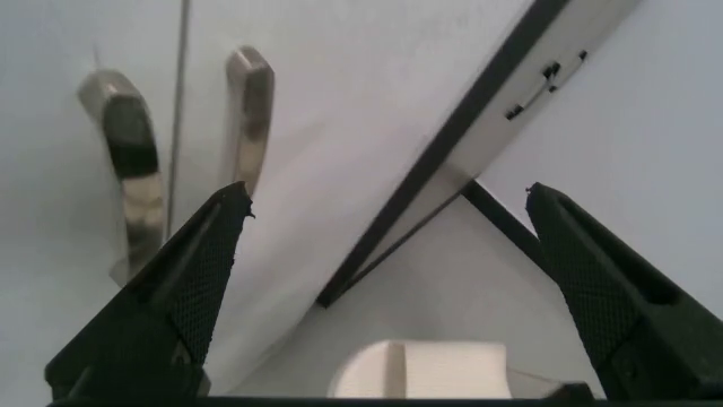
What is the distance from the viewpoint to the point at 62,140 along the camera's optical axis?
0.395ft

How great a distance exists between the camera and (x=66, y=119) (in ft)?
0.385

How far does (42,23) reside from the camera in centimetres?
9.9

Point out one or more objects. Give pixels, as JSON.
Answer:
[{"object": "handles", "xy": [249, 107]}]

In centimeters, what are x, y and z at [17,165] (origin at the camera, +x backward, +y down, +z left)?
(-11.5, -1.3, 10.7)

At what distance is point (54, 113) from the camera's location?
0.374 ft

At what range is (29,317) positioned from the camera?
0.156m

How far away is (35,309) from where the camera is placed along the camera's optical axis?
15.5cm

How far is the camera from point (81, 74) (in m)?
0.113

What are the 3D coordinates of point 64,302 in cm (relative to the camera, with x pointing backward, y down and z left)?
(-16.6, 4.3, 13.3)

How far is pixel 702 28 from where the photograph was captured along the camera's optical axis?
0.704m
